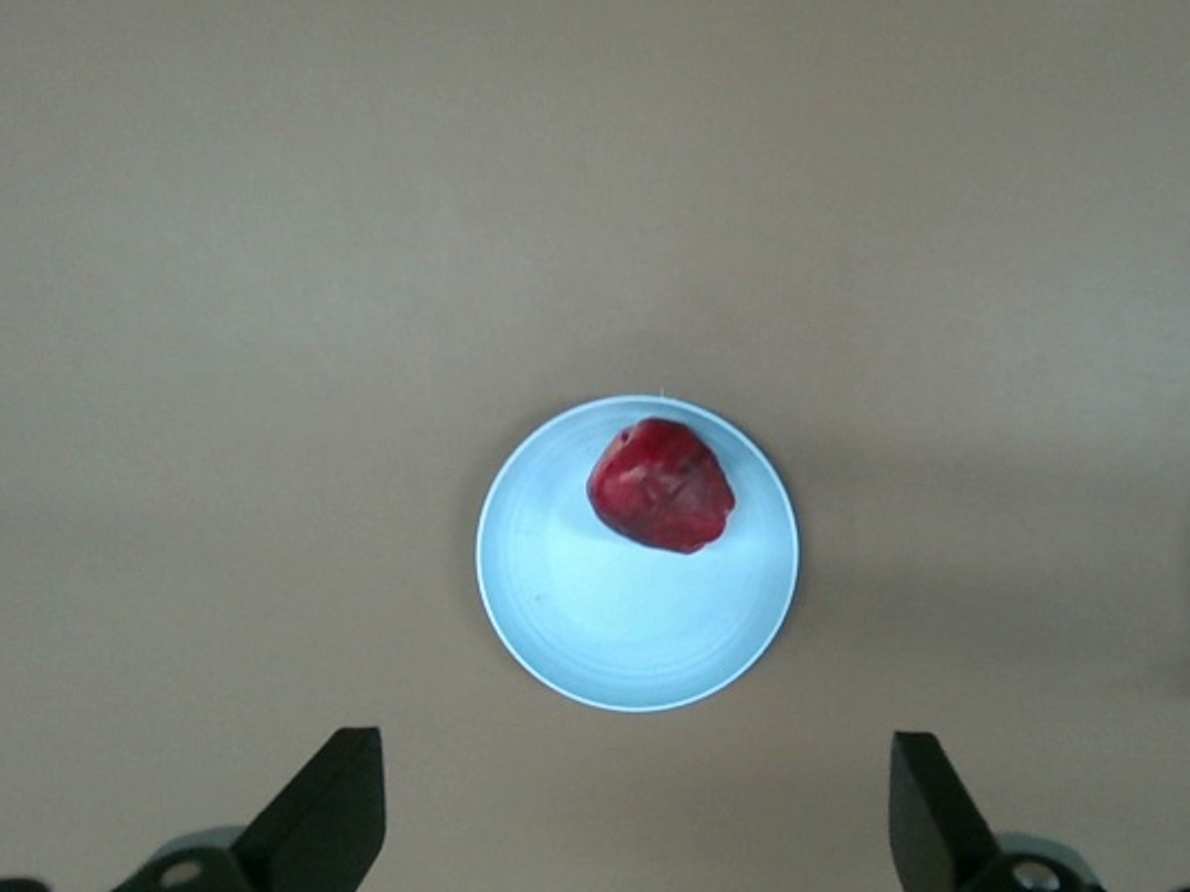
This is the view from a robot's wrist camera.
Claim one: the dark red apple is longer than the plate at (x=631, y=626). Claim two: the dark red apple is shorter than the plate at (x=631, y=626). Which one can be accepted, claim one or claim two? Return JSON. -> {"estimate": "claim two"}
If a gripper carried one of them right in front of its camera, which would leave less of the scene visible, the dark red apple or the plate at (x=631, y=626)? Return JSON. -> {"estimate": "the plate"}
